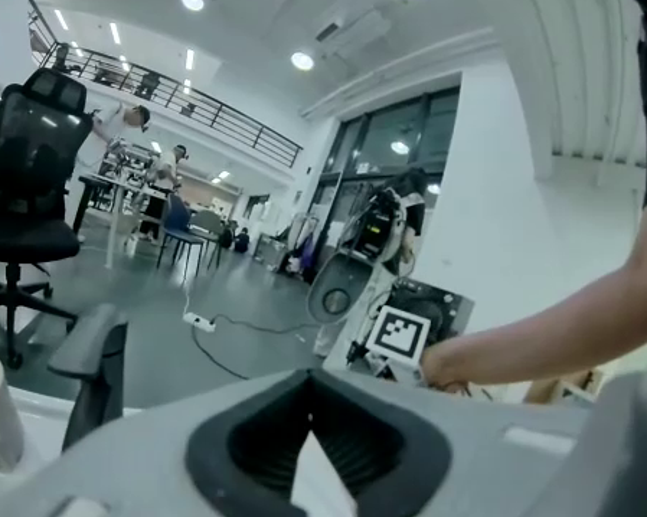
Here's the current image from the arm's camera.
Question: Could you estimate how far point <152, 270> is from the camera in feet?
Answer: 5.9

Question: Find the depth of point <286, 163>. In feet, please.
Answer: 19.3

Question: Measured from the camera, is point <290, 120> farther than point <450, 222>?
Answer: Yes

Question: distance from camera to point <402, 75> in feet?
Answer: 11.5

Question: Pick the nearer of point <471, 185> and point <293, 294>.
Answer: point <471, 185>

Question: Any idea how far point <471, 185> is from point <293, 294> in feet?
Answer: 9.5

